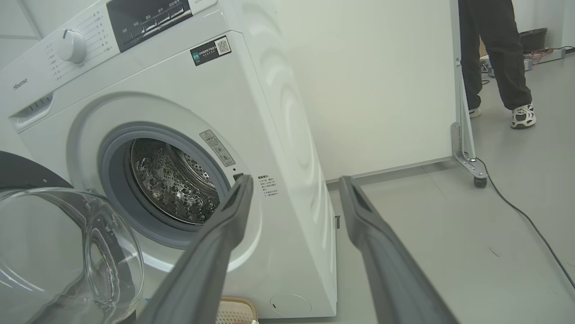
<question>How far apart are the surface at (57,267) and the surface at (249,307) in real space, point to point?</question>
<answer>Going straight from the surface at (57,267) to the surface at (249,307) covers 39.0 cm.</answer>
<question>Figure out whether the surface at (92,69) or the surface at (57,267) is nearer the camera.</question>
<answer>Of the surface at (57,267) and the surface at (92,69), the one in front from the camera's view is the surface at (57,267).</answer>
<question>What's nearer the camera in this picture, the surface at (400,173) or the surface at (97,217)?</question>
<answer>In the depth comparison of the surface at (400,173) and the surface at (97,217), the closer one is the surface at (97,217).</answer>
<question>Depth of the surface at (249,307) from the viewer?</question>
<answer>From the look of it, the surface at (249,307) is 54.0 cm from the camera.</answer>
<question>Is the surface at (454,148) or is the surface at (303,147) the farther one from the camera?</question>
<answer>Depth comparison of the surface at (454,148) and the surface at (303,147): the farther is the surface at (454,148).</answer>
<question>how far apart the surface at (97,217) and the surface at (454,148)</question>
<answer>Going straight from the surface at (97,217) to the surface at (454,148) covers 119.3 cm.</answer>
